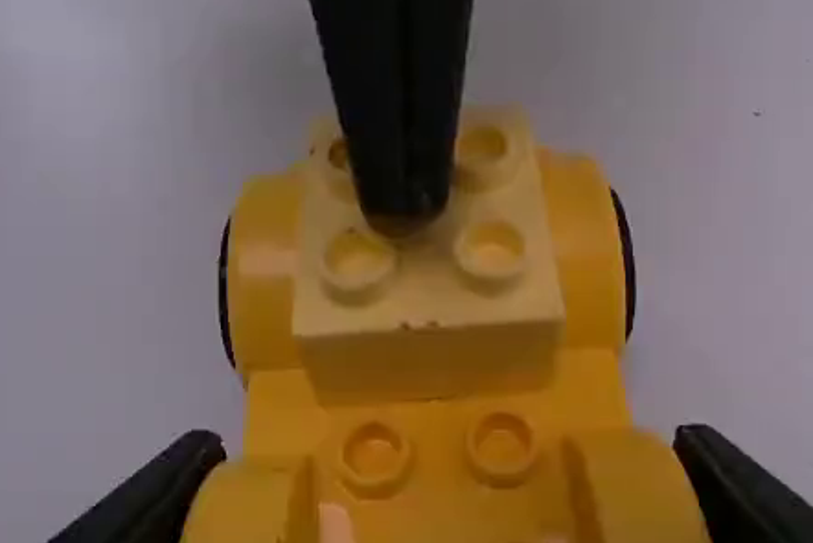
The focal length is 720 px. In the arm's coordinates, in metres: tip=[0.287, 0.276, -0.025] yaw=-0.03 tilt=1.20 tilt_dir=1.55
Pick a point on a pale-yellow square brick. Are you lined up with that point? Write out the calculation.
Pale-yellow square brick: pixel (427, 311)
Where the gripper would land if lowered vertically: (456, 470)
Offset right in the picture ≈ -0.003 m
Offset up in the picture ≈ 0.011 m
Picture right, in the arm's axes = (cos(yaw), sin(yaw)) = (cos(-0.03), sin(-0.03)) = (1.000, -0.030)
Picture up, in the arm's axes = (-sin(yaw), cos(yaw)) = (0.030, 1.000)
Move = offset right · picture right + offset up · picture up = -0.003 · (1.000, -0.030) + 0.011 · (0.030, 1.000) = (-0.003, 0.011) m
Target = tip + move = (0.287, 0.276) + (-0.003, 0.011) = (0.284, 0.287) m
Distance to move = √((-0.003)² + 0.011²) = 0.011 m
Lined up (within 0.02 m)? 0.011 < 0.02, so yes
